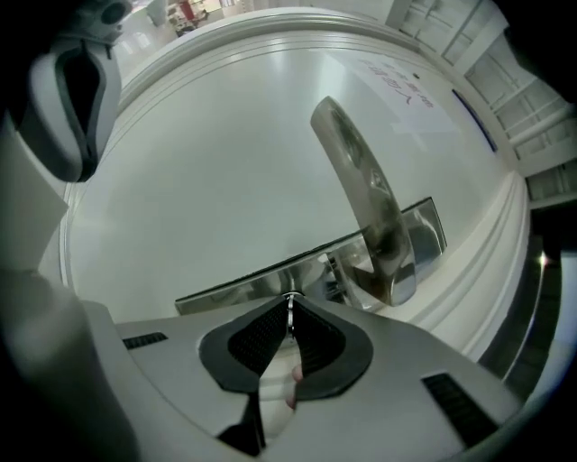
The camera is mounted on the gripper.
- How far does the camera sit from the surface at x=351, y=215?
- I'd say 129mm.
- How far does the camera sit from the handle at x=366, y=194?
- That's 65mm.
- how far apart the lock plate at x=261, y=287 and the handle at x=366, y=194
- About 108mm.
